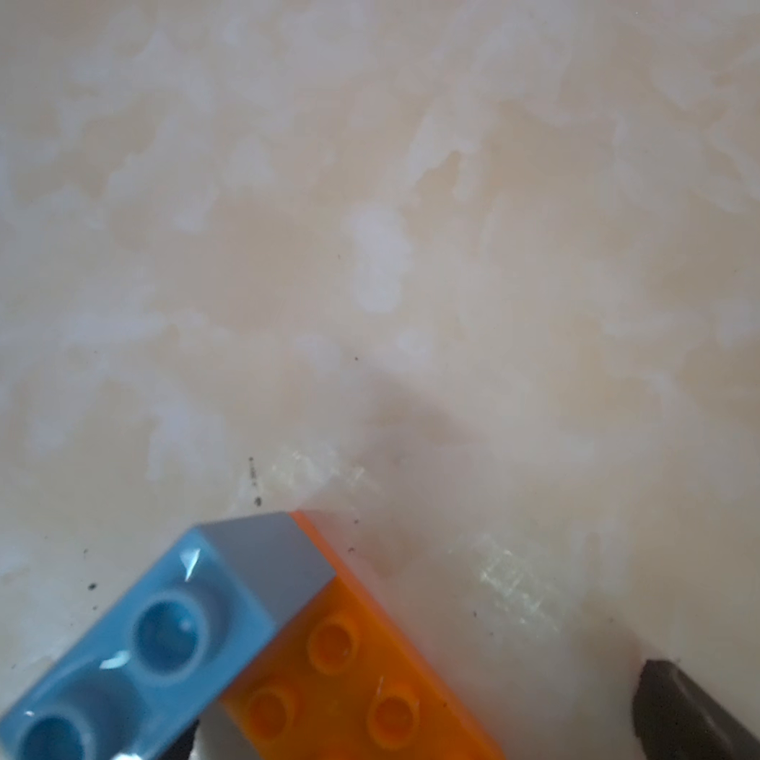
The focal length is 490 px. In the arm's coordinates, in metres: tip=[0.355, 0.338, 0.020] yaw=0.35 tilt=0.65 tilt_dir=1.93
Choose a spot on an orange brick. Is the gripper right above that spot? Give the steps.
Orange brick: pixel (382, 756)
Going straight down, the gripper lands at: (415, 694)
Gap right in the image: about -0.006 m
Gap up in the image: about -0.007 m
Image right, in the arm's axes = (cos(yaw), sin(yaw)) = (cos(0.35), sin(0.35)) = (0.939, 0.343)
Image up, in the arm's axes = (-sin(yaw), cos(yaw)) = (-0.343, 0.939)
Move = gap right * image right + gap up * image up = -0.006 * (0.939, 0.343) + (-0.007) * (-0.343, 0.939) = (-0.003, -0.009) m
Goal = tip + move = (0.355, 0.338) + (-0.003, -0.009) = (0.352, 0.329) m
Distance to move = sqrt((-0.003)^2 + (-0.009)^2) = 0.009 m
Lined up (within 0.02 m)? 0.009 < 0.02, so yes
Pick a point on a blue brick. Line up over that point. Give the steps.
Blue brick: pixel (74, 719)
Going straight down, the gripper lands at: (415, 694)
Gap right in the image: about -0.036 m
Gap up in the image: about 0.012 m (as if seen from straight overhead; perspective puts the point's pixel below the landing spot)
Image right, in the arm's axes = (cos(yaw), sin(yaw)) = (cos(0.35), sin(0.35)) = (0.939, 0.343)
Image up, in the arm's axes = (-sin(yaw), cos(yaw)) = (-0.343, 0.939)
Move = gap right * image right + gap up * image up = -0.036 * (0.939, 0.343) + 0.012 * (-0.343, 0.939) = (-0.038, -0.001) m
Goal = tip + move = (0.355, 0.338) + (-0.038, -0.001) = (0.317, 0.337) m
Distance to move = sqrt((-0.038)^2 + (-0.001)^2) = 0.038 m
Lined up before moving (within 0.02 m)? 0.038 >= 0.02, so no
